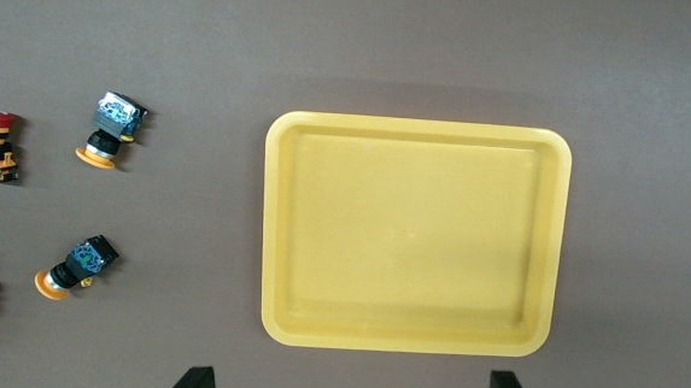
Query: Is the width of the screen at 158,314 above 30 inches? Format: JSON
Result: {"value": null}
